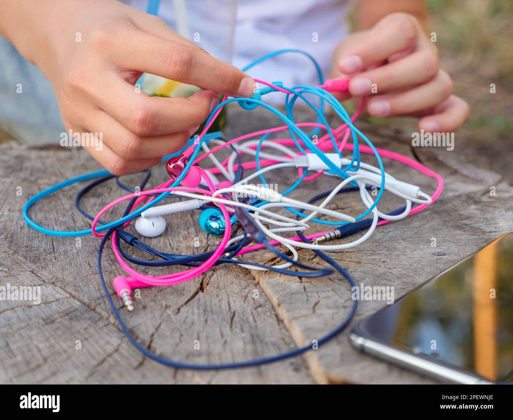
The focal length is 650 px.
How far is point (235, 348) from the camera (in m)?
0.290
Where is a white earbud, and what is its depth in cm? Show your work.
Location: (150, 226)
Opposite edges: (135, 227), (165, 225)
Span in the image = sqrt((165 - 135)^2 + (227 - 225)^2) = 30 px
Physical span: about 1.7 cm
Depth = focal length * physical span / span in the image = 650 * 1.7 / 30 = 36.8 cm
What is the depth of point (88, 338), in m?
0.296
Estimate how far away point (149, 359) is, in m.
0.286
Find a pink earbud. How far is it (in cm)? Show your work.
Location: (179, 167)
Opposite edges: (175, 156), (196, 186)
Span in the image = sqrt((196 - 175)^2 + (186 - 156)^2) = 37 px
Physical span: about 2.0 cm
Depth = focal length * physical span / span in the image = 650 * 2.0 / 37 = 35.1 cm
